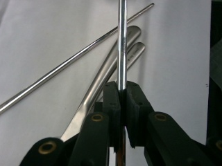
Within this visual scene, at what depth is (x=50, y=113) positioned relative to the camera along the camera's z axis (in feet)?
0.510

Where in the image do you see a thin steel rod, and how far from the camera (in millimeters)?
[122,41], 96 millimeters

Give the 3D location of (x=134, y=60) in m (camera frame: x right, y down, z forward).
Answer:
(0.026, -0.025, 0.165)

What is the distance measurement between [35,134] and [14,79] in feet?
0.215

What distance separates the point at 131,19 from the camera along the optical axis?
18.0 centimetres

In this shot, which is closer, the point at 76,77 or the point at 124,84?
the point at 124,84

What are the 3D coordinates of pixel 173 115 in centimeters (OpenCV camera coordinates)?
(6.3, 3.3, 15.3)

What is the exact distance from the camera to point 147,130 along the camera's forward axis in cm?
7.5

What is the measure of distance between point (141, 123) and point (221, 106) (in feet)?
0.637

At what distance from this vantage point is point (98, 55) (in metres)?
0.169

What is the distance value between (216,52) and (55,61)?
0.737ft

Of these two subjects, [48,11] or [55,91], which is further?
[48,11]

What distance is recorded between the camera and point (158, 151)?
62 millimetres

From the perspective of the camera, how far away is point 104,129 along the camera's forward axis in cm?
6.3

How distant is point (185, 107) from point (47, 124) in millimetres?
142

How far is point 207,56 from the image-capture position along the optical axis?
167mm

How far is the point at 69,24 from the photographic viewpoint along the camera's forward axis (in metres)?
0.179

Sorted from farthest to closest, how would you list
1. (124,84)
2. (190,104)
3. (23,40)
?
1. (23,40)
2. (190,104)
3. (124,84)
